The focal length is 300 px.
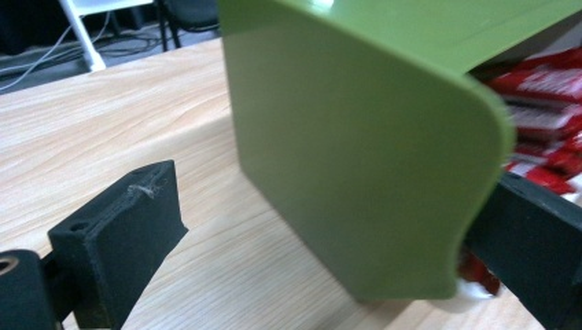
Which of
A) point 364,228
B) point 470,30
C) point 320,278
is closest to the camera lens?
point 470,30

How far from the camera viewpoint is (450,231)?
82 mm

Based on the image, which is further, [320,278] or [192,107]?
[192,107]

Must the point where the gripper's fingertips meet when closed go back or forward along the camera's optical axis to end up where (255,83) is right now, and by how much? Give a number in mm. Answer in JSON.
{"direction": "forward", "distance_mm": 30}

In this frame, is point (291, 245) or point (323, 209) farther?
point (291, 245)

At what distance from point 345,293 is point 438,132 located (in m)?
0.12

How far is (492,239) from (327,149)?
0.06 meters

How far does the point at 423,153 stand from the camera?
0.08 metres

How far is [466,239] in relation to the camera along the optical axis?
0.09m

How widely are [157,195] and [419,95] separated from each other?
0.243 feet

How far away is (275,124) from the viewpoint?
14.6 cm

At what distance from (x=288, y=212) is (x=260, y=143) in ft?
0.14

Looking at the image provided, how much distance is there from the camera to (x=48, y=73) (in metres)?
1.48

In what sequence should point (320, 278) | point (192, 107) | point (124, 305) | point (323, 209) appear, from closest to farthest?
point (124, 305) < point (323, 209) < point (320, 278) < point (192, 107)

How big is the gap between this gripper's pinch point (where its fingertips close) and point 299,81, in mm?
40

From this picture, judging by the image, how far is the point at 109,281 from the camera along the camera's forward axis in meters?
0.06

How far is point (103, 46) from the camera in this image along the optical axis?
66.38 inches

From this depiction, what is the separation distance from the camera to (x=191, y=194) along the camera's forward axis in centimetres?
20.5

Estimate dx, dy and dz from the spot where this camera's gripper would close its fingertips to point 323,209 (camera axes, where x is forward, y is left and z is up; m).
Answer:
(0.028, -0.006, -0.014)

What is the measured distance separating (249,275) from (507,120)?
0.14m

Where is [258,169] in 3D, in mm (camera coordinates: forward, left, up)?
(188, 20, -3)

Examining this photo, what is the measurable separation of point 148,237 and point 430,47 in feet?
0.29

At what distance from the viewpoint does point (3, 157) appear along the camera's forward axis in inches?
8.87

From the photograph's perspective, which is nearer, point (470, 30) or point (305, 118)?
point (470, 30)

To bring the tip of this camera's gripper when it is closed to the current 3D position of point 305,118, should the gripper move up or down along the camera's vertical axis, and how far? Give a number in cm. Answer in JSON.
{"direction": "up", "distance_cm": 2.6}

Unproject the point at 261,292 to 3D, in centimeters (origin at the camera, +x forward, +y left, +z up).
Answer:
(16.0, 1.6, -6.8)

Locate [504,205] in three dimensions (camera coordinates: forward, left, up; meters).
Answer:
(0.066, -0.048, -0.009)
